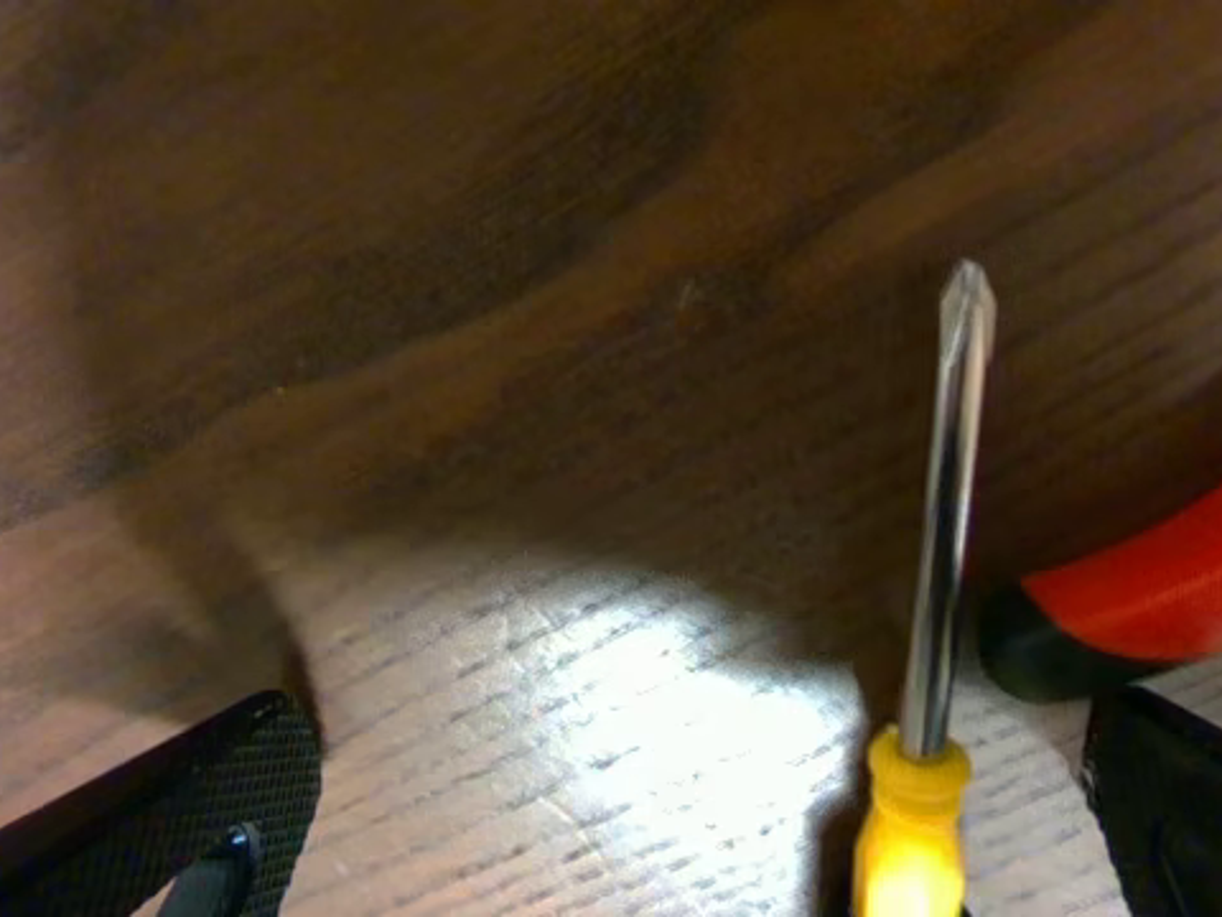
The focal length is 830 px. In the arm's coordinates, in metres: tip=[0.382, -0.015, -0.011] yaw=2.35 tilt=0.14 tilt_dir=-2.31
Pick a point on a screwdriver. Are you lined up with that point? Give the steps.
Screwdriver: pixel (907, 852)
Spot straight below the gripper: (686, 743)
Offset right in the picture ≈ 0.024 m
Offset up in the picture ≈ -0.007 m
Picture right, in the arm's axes = (cos(yaw), sin(yaw)) = (cos(2.35), sin(2.35)) = (-0.703, 0.711)
Picture up, in the arm's axes = (-sin(yaw), cos(yaw)) = (-0.711, -0.703)
Move = offset right × picture right + offset up × picture up = 0.024 × (-0.703, 0.711) + (-0.007) × (-0.711, -0.703) = (-0.012, 0.022) m
Goal = tip + move = (0.382, -0.015) + (-0.012, 0.022) = (0.370, 0.007) m
Distance to move = √((-0.012)² + 0.022²) = 0.025 m
Lined up (within 0.02 m)? 0.025 ≥ 0.02, so no
